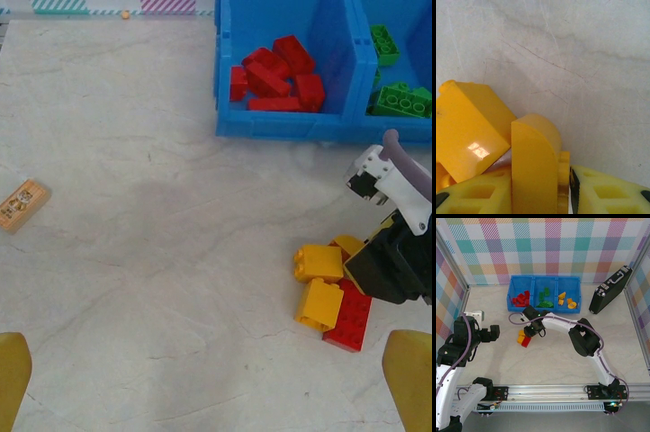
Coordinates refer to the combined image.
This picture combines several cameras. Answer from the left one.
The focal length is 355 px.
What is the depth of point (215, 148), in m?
0.445
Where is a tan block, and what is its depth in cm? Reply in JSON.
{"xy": [20, 203], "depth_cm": 38.8}
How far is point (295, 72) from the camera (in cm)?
47.7
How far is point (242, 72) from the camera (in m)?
0.457
